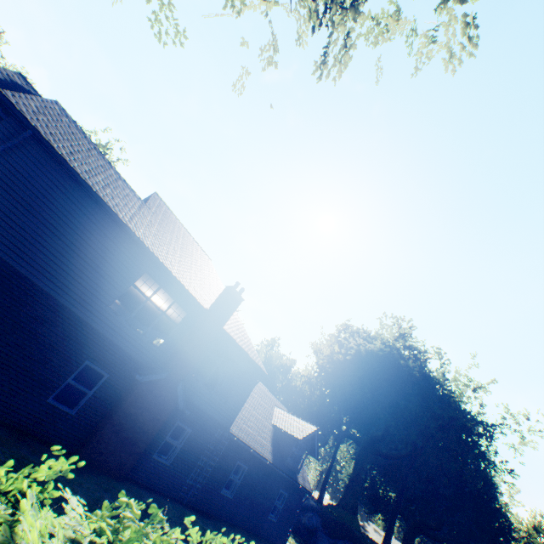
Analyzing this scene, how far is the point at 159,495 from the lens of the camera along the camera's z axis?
11562mm

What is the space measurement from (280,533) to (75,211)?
2183 centimetres

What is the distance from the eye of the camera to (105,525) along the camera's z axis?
2.36 m

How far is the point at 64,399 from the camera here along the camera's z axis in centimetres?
965

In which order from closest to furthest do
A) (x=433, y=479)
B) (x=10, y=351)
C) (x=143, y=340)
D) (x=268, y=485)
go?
1. (x=10, y=351)
2. (x=143, y=340)
3. (x=268, y=485)
4. (x=433, y=479)

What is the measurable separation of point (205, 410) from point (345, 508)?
39538 mm

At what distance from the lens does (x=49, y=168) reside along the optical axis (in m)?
9.04

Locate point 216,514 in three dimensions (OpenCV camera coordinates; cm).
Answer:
(-286, 1248, 1398)

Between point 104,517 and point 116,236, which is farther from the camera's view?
point 116,236

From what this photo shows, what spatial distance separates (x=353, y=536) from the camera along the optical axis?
26.1 meters

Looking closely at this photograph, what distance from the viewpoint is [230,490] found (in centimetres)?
1492

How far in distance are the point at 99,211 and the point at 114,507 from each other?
9.73 m

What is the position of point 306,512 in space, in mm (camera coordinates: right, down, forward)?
(3522, 24654, 27828)

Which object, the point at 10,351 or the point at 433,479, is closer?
the point at 10,351

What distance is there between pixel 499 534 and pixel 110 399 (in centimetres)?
6210

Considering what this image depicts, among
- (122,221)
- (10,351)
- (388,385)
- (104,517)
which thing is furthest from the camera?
(388,385)

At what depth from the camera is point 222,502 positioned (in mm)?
14234

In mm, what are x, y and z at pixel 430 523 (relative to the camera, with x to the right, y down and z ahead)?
(25753, 40804, 44188)

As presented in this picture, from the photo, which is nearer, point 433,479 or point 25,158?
point 25,158

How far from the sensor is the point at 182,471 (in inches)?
496

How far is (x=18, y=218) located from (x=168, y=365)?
24.1 ft

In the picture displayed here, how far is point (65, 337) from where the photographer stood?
30.9 feet

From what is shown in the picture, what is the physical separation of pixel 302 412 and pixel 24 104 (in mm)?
54837
